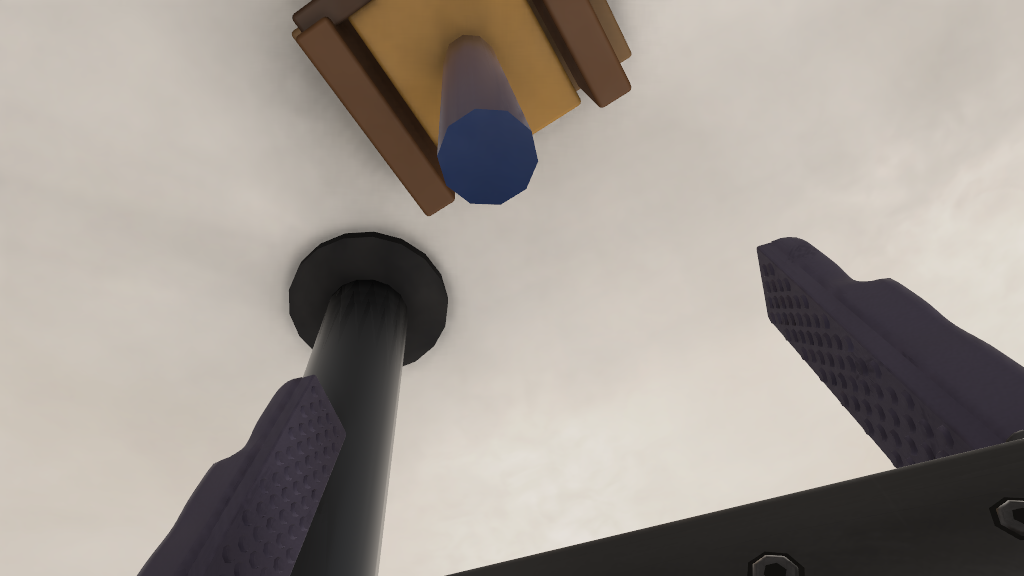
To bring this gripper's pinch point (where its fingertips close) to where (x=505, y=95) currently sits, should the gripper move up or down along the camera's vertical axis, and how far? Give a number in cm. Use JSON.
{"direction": "up", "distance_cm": 6.1}

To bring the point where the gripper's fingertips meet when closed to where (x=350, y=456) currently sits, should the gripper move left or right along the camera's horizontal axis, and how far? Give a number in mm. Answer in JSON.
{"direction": "left", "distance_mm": 71}

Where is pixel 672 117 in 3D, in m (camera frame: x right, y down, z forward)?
(0.094, -0.099, 0.357)

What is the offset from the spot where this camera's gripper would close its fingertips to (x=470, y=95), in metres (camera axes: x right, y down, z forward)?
(-0.016, -0.059, -0.010)

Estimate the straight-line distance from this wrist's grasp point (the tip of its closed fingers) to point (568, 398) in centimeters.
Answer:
30.7

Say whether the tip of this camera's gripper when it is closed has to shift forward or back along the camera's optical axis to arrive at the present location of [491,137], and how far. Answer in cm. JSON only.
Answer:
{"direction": "back", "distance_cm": 2.1}

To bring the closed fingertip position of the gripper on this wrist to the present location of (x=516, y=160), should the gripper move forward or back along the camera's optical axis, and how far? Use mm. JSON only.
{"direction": "back", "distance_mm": 18}

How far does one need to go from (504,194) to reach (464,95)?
0.028 meters

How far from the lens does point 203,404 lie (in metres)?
0.423

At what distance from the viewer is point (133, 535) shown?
475 mm

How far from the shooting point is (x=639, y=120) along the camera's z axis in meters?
0.356

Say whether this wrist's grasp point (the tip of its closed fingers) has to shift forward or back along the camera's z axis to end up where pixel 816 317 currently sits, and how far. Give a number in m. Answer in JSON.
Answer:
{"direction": "back", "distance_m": 0.038}

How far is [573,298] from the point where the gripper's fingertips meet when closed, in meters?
0.260

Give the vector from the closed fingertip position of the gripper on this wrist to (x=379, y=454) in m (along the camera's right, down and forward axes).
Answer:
(-0.062, 0.056, 0.108)

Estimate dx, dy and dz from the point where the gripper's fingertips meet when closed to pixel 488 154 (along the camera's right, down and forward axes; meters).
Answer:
(-0.011, -0.043, -0.019)

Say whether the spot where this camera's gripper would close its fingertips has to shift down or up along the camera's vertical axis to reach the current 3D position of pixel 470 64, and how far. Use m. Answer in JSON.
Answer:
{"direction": "up", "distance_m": 0.081}

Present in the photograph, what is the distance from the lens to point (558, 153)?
0.361m

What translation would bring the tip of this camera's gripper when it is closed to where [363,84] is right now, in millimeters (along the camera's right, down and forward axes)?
(-66, -97, 96)

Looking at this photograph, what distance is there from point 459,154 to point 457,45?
11.8 centimetres
